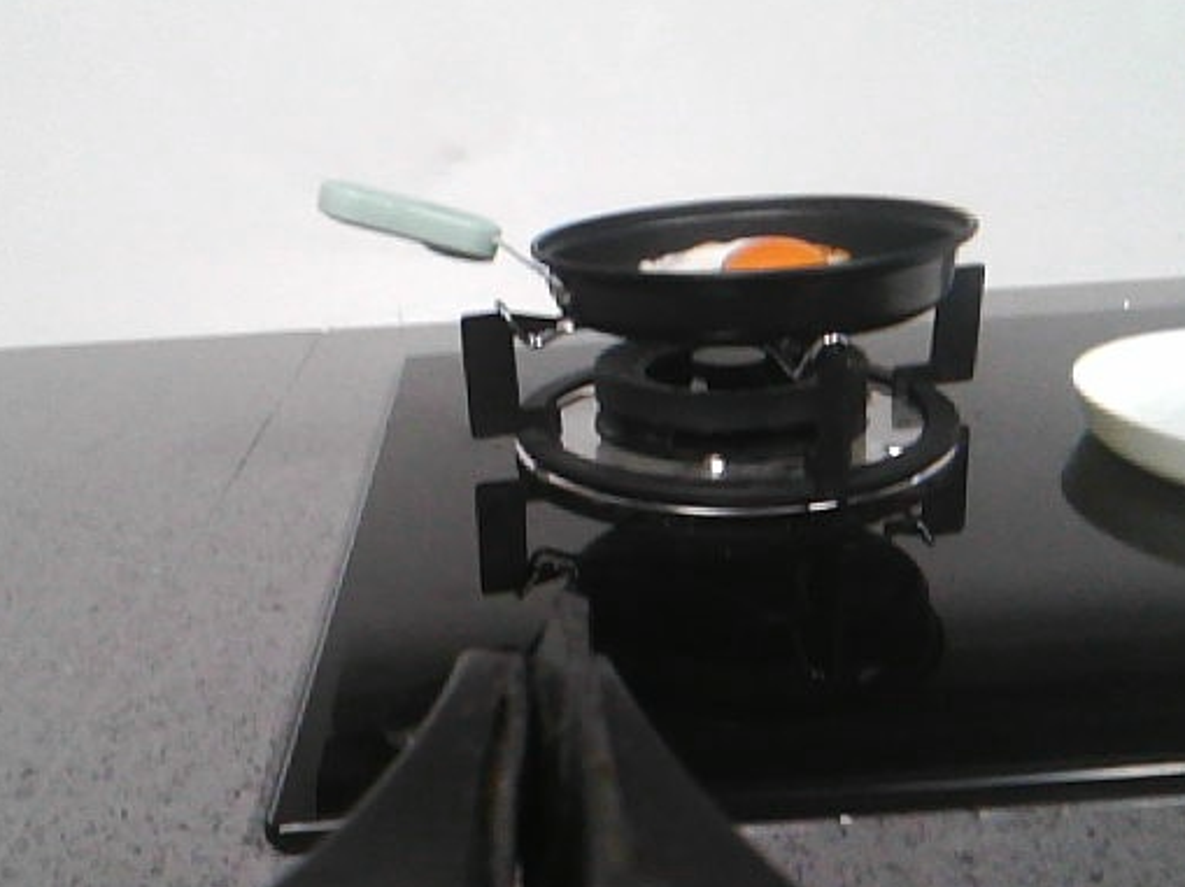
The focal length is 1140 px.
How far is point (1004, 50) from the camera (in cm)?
68.5
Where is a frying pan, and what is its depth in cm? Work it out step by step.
Pixel: (895, 280)
Edge pixels: (549, 283), (954, 256)
Apparent size = √((954 − 549)² + (283 − 256)²) = 406 px
True size ≈ 13.8 cm
Depth = focal length × true size / apparent size = 1140 × 13.8 / 406 = 38.7 cm
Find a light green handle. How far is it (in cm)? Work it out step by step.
Pixel: (459, 233)
Edge pixels: (319, 193), (498, 244)
Apparent size = √((498 − 319)² + (244 − 193)²) = 186 px
True size ≈ 6.4 cm
Depth = focal length × true size / apparent size = 1140 × 6.4 / 186 = 39.2 cm
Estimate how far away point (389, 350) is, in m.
0.674
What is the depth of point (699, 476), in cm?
41.2
